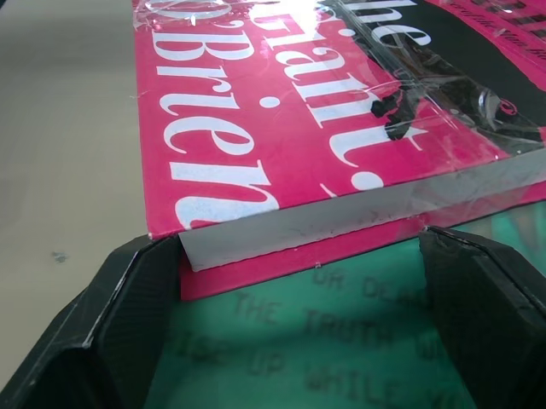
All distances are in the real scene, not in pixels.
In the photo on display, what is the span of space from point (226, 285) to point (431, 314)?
0.06 m

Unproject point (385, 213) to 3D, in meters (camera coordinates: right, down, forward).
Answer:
(0.034, 0.003, 0.099)

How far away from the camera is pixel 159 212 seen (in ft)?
0.29

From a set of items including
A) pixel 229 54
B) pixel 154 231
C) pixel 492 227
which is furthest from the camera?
pixel 229 54

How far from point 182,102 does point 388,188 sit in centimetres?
7.4

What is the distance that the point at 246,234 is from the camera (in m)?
0.09

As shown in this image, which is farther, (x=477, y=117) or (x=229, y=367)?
(x=477, y=117)

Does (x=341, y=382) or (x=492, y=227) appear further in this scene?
(x=492, y=227)

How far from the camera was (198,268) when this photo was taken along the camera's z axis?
0.09 meters

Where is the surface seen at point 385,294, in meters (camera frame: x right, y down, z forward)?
(0.035, 0.027, 0.100)

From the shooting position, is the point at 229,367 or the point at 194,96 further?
the point at 194,96

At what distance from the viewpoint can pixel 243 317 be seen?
0.296ft

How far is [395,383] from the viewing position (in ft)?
0.28

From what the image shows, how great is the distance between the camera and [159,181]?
9.5cm

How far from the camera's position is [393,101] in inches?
4.60

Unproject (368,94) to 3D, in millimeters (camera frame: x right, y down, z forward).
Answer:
(36, -39, 121)

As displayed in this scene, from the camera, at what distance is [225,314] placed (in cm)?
9.0

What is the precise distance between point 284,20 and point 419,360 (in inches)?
5.91

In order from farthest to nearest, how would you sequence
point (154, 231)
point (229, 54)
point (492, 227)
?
point (229, 54), point (492, 227), point (154, 231)

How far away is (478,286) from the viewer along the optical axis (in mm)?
72

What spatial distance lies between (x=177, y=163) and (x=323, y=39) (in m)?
0.09

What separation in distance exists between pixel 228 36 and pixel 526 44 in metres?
0.13

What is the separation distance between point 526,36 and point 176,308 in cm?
17.7
